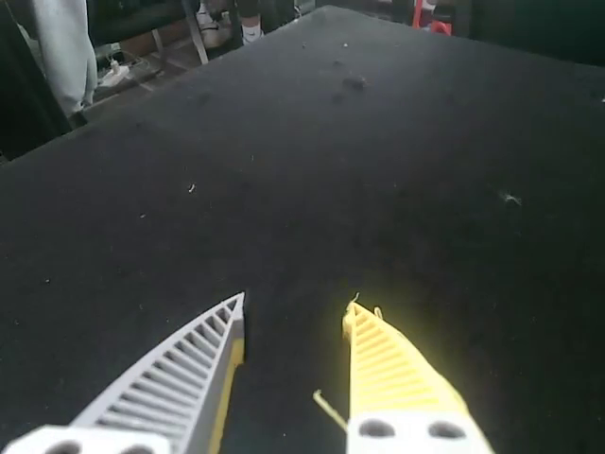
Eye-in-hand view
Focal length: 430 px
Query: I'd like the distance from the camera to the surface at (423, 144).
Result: 316 millimeters from the camera.
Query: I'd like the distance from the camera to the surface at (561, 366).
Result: 196 millimeters from the camera.
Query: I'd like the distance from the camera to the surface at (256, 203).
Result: 296 millimeters from the camera.
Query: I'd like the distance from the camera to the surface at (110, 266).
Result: 276 millimeters from the camera.
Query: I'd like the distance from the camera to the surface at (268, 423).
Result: 196 millimeters from the camera.
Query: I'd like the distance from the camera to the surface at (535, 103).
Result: 329 millimeters from the camera.
